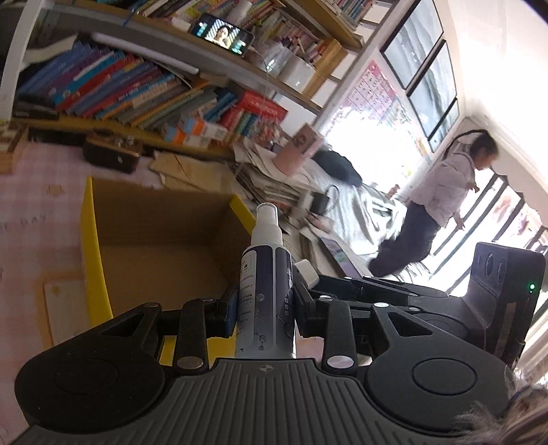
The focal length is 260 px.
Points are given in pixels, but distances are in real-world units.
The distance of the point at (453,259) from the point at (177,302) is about 393.7cm.
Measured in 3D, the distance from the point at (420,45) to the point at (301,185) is 151.3cm.
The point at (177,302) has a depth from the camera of 33.2cm.
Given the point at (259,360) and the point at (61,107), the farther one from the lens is the point at (61,107).
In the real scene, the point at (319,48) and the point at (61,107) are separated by 81.2cm, point to point.
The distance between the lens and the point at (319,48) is 71.1cm.
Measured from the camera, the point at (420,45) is 115.7cm away.
